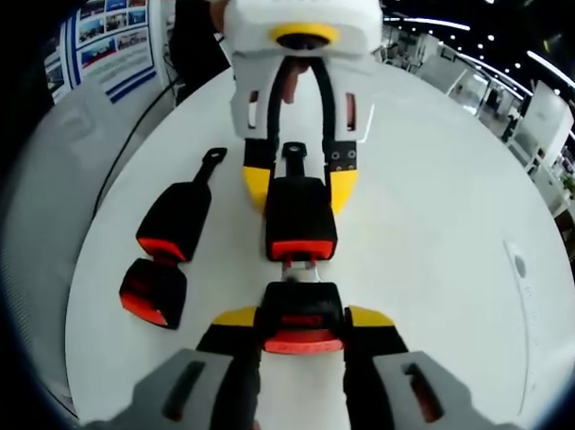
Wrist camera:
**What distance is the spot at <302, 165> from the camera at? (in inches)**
8.0 inches

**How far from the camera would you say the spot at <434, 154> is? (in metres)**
0.267 metres

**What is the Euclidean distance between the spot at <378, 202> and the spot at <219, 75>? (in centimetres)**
67.5 centimetres

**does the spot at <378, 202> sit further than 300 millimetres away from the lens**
No

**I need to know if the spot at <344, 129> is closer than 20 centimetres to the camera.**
Yes

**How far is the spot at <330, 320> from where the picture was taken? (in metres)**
0.102 metres

